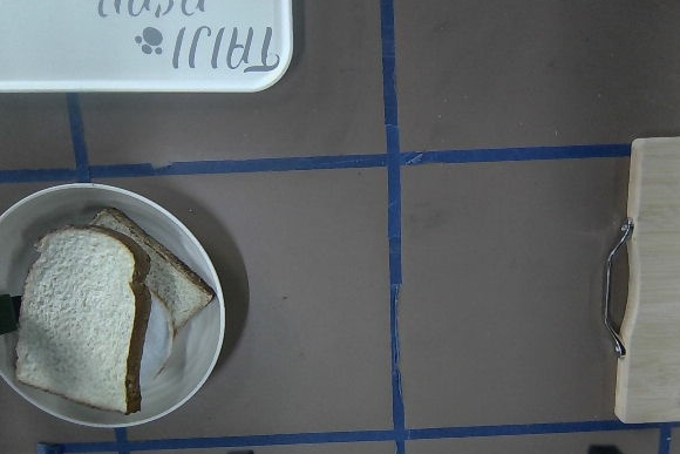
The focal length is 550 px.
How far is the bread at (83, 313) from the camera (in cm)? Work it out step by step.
Actual size ≈ 13.4 cm
Edges: (75, 400), (93, 226)
Size in pixels = √((93 - 75)² + (400 - 226)²) = 175 px
Distance from the camera = focal length · actual size / size in pixels = 550 · 13.4 / 175 = 42.1 cm
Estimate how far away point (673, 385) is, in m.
0.454
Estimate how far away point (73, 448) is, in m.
0.479
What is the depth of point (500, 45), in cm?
41.1
